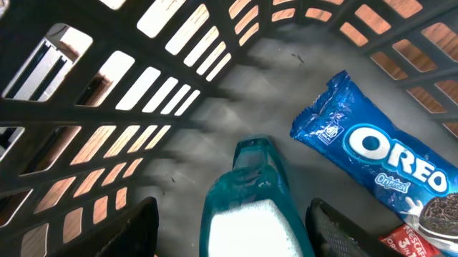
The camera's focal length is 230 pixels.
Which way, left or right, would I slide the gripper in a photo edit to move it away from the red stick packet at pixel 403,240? Left.
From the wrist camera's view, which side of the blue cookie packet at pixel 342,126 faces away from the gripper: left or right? Right.
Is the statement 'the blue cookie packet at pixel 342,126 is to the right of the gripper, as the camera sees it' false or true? True.
